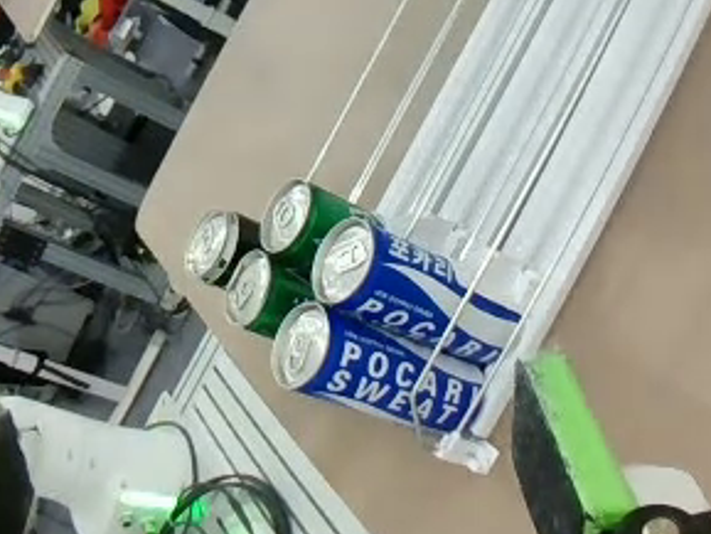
Operator: Judging by the image, how wide do you think the blue can at (375,279) is? In meters, please. Return JSON.
Robot: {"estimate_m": 0.053}
Operator: If I'm looking through this camera, how far away is the blue can at (375,279)? In meters, please. Return JSON.
Robot: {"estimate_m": 0.484}
